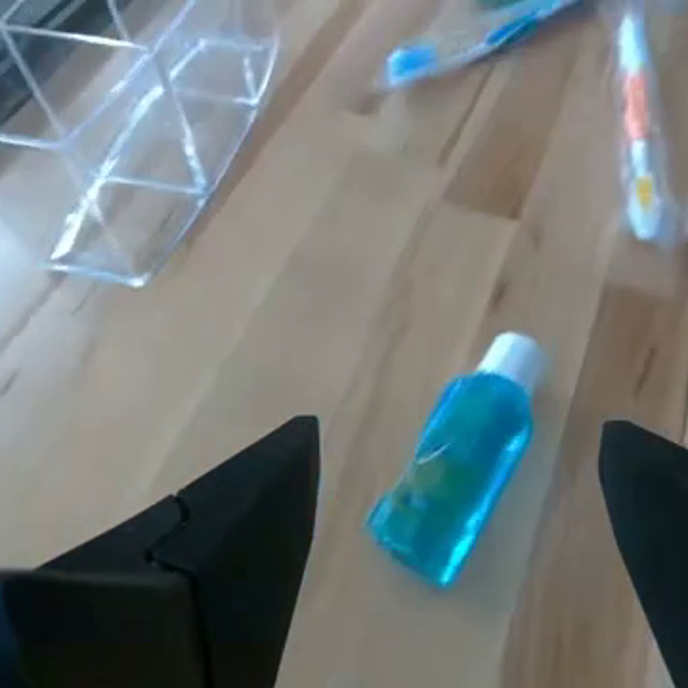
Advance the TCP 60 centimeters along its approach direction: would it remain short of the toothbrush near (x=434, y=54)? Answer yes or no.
no
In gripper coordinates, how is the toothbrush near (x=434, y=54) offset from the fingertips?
0.6 centimeters to the right, 9.3 centimeters up, 28.4 centimeters forward
